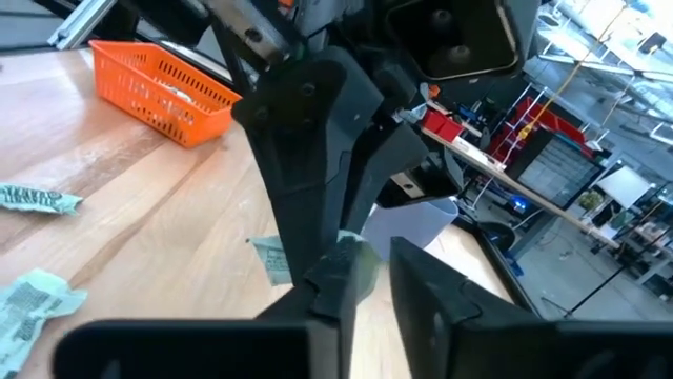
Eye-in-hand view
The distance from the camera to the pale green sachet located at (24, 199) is 9.1 in.
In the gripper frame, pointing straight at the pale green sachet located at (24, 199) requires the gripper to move down.
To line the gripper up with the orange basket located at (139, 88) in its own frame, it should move 9.1 in to the left and 1.2 in up.
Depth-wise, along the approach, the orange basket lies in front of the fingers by 11.5 in.
